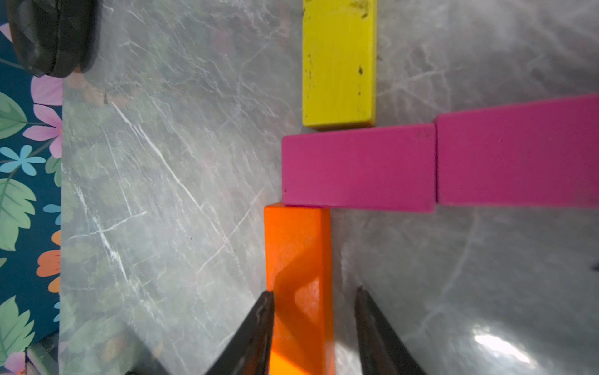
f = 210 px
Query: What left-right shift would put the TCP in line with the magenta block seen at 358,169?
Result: right by 17 millimetres
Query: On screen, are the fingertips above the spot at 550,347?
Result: yes
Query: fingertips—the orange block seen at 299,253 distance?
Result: approx. 29 millimetres
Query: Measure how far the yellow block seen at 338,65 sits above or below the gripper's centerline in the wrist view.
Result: up by 89 millimetres
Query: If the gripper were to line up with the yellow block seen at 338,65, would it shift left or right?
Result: right
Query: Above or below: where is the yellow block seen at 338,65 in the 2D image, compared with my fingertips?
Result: above
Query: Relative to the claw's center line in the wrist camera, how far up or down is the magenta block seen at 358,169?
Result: up by 61 millimetres
